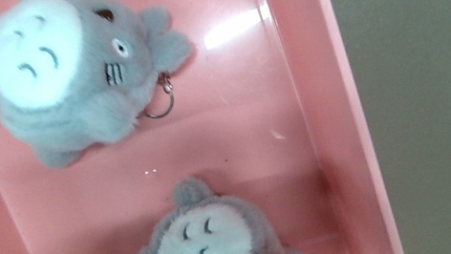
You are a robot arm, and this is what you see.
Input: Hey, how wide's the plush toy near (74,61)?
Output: 83 mm.
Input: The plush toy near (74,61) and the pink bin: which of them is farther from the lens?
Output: The pink bin.
